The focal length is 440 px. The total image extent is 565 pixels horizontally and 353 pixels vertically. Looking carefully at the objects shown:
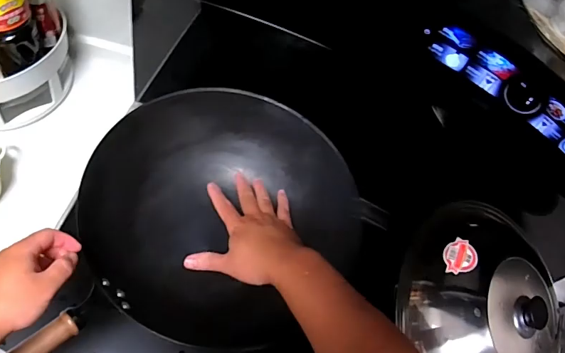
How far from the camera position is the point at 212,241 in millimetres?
633

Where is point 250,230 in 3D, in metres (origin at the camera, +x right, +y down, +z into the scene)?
(-0.036, 0.059, 0.483)

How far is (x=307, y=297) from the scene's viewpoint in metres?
0.411

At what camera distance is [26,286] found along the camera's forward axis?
321 mm

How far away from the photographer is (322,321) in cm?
39.3

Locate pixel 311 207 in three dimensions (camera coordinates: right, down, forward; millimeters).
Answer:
(41, 43, 630)

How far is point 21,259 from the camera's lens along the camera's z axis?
1.101 feet

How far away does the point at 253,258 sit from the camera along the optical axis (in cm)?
46.2

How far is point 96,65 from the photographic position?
806 mm

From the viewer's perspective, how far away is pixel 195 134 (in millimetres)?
646

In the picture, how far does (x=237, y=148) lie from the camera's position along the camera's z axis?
26.50 inches

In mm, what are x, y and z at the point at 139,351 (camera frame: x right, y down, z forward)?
(-199, 251, 567)
